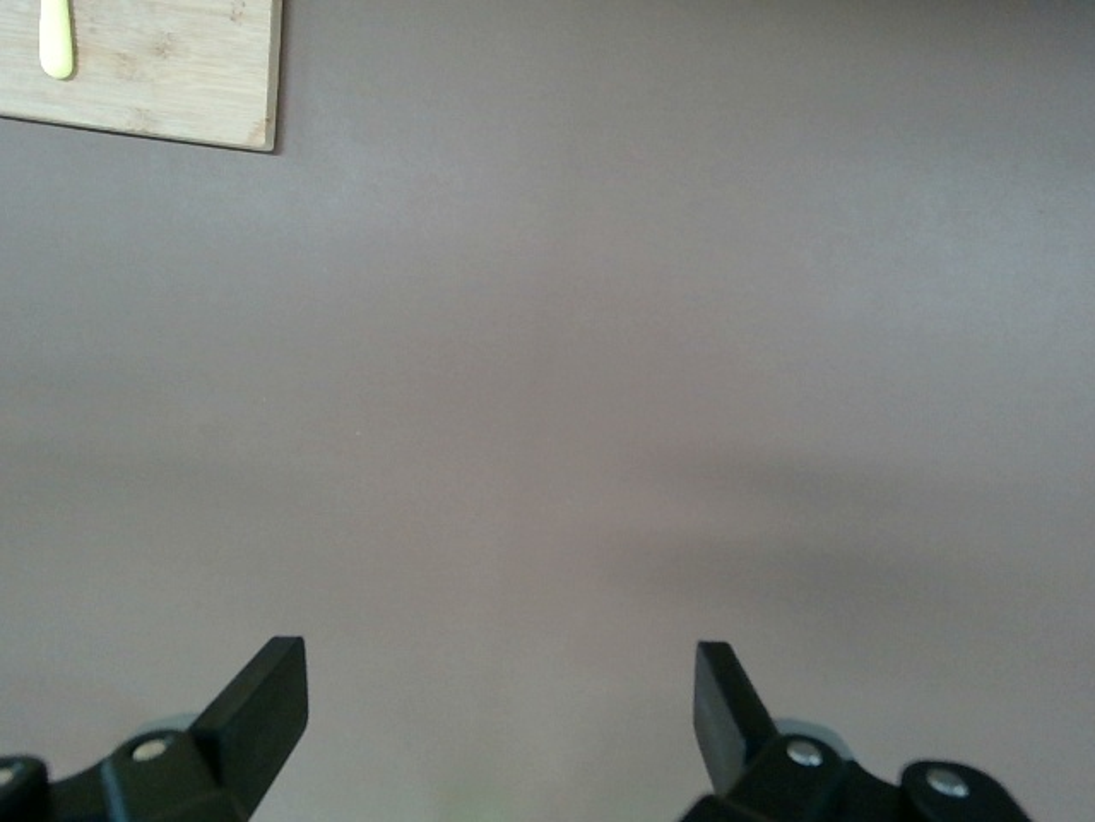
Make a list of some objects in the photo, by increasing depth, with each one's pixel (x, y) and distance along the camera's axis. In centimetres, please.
1. yellow knife handle: [55, 35]; 49.8 cm
2. wooden cutting board: [189, 71]; 50.7 cm

